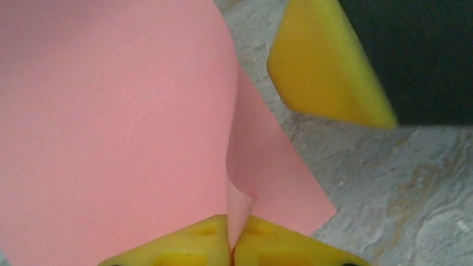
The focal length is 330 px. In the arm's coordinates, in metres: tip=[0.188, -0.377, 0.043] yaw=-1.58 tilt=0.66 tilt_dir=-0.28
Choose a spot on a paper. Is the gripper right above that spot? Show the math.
Paper: at (108, 111)
Going straight down, the gripper lands at: (216, 219)
Gap right in the image ≈ -0.038 m
Gap up in the image ≈ 0.038 m
Image right, in the arm's axes = (cos(yaw), sin(yaw)) = (cos(-1.58), sin(-1.58)) = (-0.009, -1.000)
Image up, in the arm's axes = (-sin(yaw), cos(yaw)) = (1.000, -0.009)
Move = gap right × image right + gap up × image up = -0.038 × (-0.009, -1.000) + 0.038 × (1.000, -0.009) = (0.038, 0.038) m
New position = tip + move = (0.188, -0.377) + (0.038, 0.038) = (0.226, -0.339) m
Length of the move = √(0.038² + 0.038²) = 0.054 m
Lined up (within 0.02 m)? 0.054 ≥ 0.02, so no
